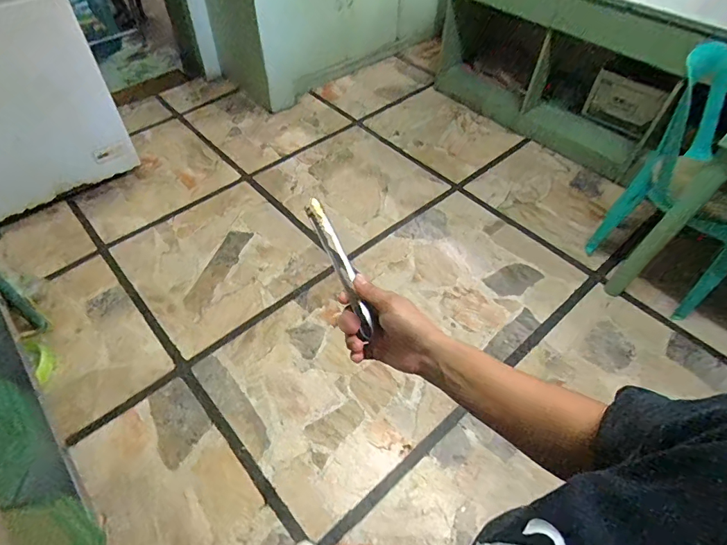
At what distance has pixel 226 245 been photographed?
1807 mm

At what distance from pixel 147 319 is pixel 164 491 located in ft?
2.042

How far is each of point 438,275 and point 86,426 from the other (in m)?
1.315

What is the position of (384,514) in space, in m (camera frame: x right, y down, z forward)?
(0.057, 0.681, 1.213)

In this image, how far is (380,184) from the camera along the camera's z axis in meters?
2.066

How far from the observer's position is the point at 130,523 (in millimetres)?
1170

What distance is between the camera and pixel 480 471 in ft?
4.146

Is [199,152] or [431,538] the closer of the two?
[431,538]

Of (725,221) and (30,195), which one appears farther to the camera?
(30,195)

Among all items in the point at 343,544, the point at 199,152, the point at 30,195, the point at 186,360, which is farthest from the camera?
the point at 199,152

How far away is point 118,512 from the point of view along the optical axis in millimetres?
1187

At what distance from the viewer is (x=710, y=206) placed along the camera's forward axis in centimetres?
136.8

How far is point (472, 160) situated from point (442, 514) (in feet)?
5.046

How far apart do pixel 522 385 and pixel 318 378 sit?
109.3 cm

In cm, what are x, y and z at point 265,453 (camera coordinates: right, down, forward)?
(-30.3, 55.4, 129.8)

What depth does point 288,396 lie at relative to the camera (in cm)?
140.8

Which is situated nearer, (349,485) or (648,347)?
(349,485)

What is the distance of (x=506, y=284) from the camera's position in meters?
1.666

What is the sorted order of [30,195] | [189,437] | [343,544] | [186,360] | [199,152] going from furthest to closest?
[199,152]
[30,195]
[186,360]
[189,437]
[343,544]

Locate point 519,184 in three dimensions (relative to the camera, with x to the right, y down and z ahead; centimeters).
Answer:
(71.5, -40.8, 201.2)

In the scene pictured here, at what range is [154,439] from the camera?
4.330 ft

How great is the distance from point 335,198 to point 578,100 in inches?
46.98

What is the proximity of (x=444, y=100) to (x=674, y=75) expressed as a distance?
3.612 ft
